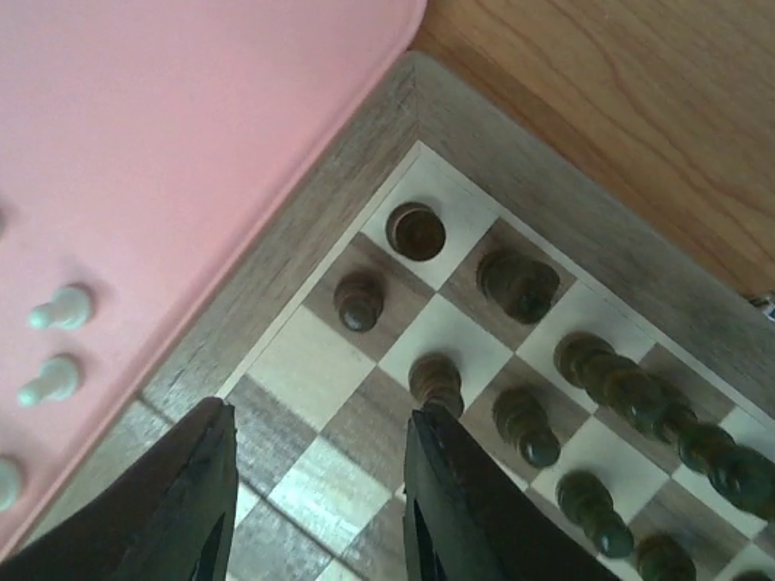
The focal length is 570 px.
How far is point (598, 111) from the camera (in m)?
0.193
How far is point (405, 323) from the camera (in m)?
0.178
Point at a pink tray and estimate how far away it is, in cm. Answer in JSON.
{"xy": [120, 64], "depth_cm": 20.5}
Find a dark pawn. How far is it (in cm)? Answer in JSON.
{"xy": [586, 501], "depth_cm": 16.4}
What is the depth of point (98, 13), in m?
0.204
